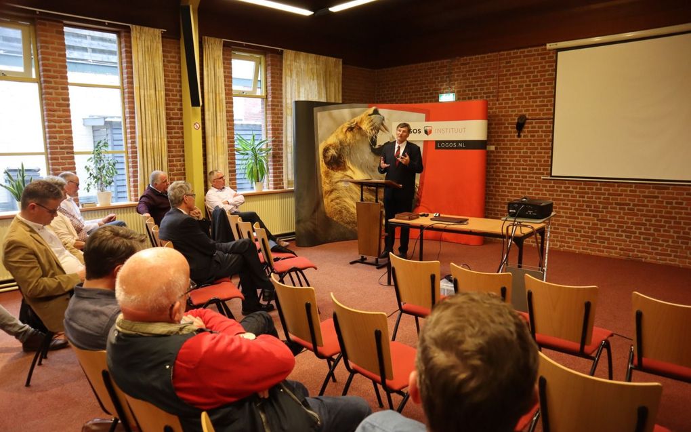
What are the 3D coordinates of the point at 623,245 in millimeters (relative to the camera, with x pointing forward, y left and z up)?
(6664, -4017, -421)

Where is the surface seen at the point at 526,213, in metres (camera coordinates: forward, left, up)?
(4.53, -1.77, 0.03)

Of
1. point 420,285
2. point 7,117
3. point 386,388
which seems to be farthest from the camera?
point 7,117

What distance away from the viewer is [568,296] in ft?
8.64

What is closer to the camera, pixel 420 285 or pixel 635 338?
pixel 635 338

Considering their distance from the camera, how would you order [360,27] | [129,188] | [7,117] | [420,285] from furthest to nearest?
1. [360,27]
2. [129,188]
3. [7,117]
4. [420,285]

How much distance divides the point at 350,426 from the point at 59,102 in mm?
5715

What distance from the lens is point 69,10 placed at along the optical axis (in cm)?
568

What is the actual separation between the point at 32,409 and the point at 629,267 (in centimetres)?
669

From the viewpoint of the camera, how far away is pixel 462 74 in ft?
26.6

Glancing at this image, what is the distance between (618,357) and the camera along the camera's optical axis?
352cm

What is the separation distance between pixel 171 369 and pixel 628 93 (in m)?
6.96

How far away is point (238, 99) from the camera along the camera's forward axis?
766 cm

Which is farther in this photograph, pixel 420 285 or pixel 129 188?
pixel 129 188

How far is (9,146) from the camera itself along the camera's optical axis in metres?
5.54

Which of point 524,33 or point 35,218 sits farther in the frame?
point 524,33

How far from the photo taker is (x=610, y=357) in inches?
108

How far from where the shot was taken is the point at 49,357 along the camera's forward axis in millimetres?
3627

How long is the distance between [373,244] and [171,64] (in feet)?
12.8

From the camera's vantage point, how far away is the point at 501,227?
460 centimetres

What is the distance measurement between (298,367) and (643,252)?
555cm

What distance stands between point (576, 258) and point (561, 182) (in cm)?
119

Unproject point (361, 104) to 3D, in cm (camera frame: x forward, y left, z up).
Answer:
(770, -27, 185)
